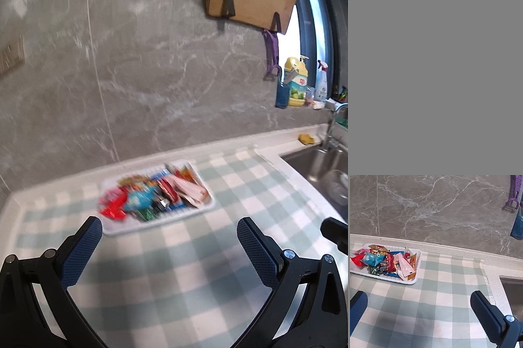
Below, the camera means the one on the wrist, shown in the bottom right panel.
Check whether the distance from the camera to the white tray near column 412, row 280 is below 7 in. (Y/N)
N.
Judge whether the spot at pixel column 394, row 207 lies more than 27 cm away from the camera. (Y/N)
Y.
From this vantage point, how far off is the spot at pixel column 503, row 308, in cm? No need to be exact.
~39 cm.
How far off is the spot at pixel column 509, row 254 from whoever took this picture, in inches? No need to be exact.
~23 in.
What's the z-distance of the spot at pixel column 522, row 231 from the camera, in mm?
~484 mm.
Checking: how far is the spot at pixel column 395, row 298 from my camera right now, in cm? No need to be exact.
~36 cm.
